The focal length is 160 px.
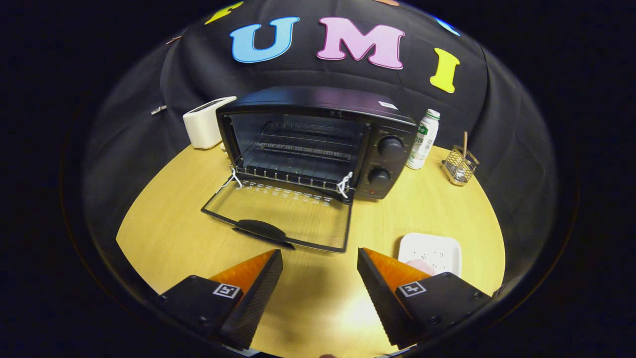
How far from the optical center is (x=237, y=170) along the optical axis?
29.0 cm

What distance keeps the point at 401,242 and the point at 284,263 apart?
0.20 m

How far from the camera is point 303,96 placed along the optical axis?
0.23m

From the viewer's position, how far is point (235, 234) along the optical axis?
250mm

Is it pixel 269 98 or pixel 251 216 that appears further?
pixel 251 216

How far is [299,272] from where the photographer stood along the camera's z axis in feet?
0.71

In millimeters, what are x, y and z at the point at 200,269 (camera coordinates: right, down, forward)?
(-213, 170, 186)

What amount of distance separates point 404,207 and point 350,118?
243 mm

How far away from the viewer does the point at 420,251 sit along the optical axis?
9.30 inches

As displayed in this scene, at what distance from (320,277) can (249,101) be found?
1.122 feet

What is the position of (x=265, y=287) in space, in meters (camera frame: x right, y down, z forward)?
(-0.040, 0.081, 0.087)

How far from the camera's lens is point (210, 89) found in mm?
514

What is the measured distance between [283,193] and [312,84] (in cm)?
54.4

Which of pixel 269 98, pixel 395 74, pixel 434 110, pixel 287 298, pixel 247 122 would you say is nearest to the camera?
pixel 287 298

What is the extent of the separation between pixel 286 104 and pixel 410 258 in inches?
13.45

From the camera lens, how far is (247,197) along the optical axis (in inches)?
12.32

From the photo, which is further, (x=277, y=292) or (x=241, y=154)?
(x=241, y=154)

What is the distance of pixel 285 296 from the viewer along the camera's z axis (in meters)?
0.18

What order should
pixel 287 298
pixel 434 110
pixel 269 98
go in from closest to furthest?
pixel 287 298 → pixel 269 98 → pixel 434 110

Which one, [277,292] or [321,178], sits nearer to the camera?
[277,292]

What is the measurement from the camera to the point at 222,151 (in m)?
0.43

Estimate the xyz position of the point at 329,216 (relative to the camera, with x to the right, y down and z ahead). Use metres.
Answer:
(0.013, 0.065, 0.297)

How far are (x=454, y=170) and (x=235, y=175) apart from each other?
59.2 cm
